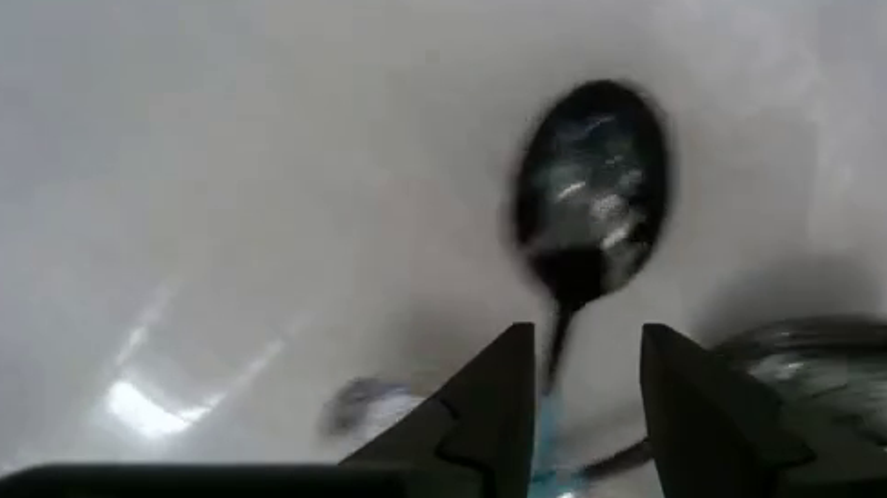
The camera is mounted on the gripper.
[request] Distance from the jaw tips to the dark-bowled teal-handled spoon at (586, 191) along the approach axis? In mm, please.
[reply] Approximately 20mm.
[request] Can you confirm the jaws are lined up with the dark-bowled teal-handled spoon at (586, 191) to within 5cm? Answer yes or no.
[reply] Yes.
